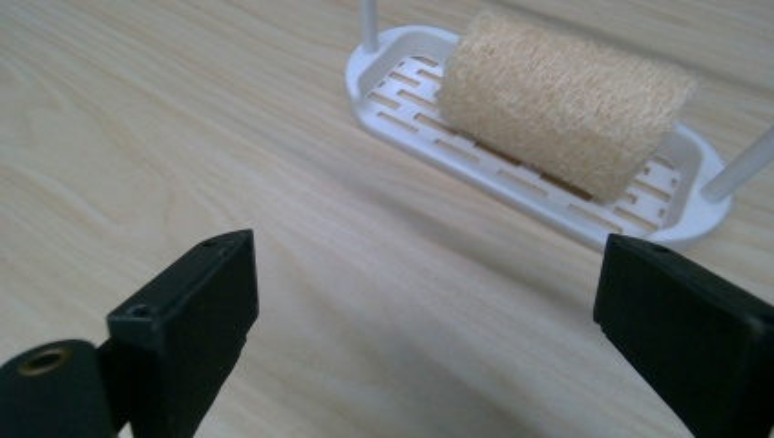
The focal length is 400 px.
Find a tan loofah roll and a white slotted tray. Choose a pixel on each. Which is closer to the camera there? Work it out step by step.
Tan loofah roll: at (568, 103), depth ≈ 13.5 cm
White slotted tray: at (661, 214), depth ≈ 16.1 cm
Comparison: 13.5 < 16.1
Closer to the camera: tan loofah roll
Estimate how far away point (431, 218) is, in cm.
16.4
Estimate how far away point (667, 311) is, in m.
0.072
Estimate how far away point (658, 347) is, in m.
0.075
